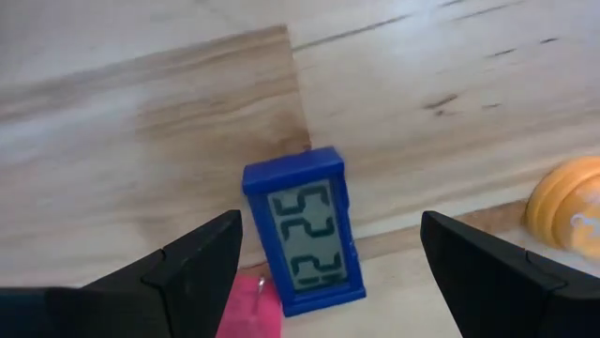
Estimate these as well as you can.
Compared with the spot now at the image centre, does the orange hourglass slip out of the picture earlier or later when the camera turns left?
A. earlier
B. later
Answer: A. earlier
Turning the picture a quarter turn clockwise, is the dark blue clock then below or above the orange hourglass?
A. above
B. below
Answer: A. above
